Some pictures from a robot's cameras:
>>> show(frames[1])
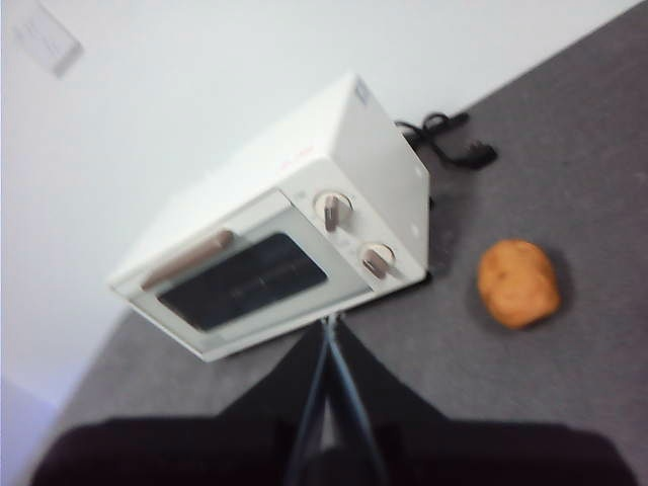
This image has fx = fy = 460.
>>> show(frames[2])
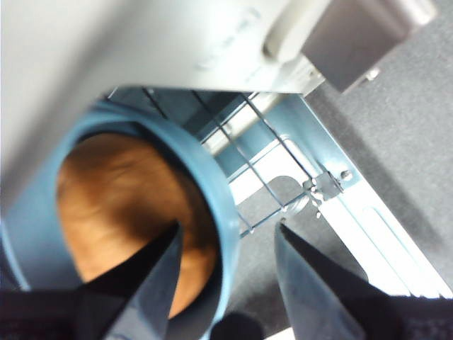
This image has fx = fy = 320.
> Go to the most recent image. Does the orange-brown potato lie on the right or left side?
left
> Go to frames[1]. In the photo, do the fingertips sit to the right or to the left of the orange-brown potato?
left
